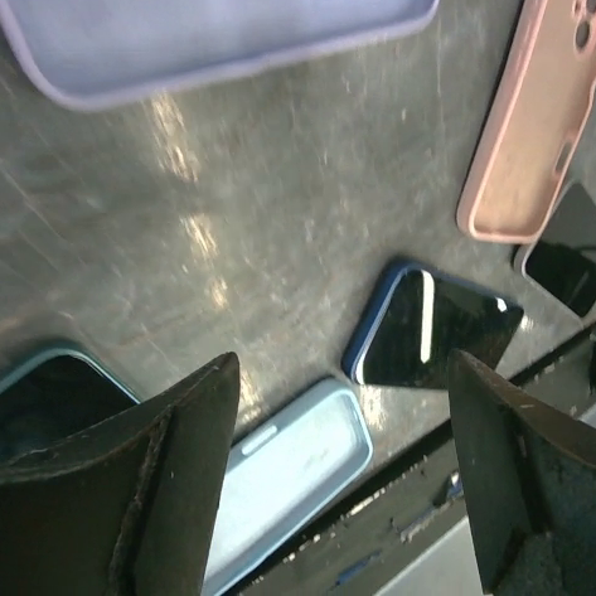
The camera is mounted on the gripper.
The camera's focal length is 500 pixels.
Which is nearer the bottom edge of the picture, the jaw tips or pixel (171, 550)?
Pixel (171, 550) is closer to the bottom edge than the jaw tips.

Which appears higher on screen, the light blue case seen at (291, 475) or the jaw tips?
In the picture, the jaw tips appear higher than the light blue case seen at (291, 475).

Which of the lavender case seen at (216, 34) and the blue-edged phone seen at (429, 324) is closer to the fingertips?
Looks like the lavender case.

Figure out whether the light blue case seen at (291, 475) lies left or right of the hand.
I'm going with left.

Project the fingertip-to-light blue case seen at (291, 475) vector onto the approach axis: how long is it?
Looks like 16 mm.

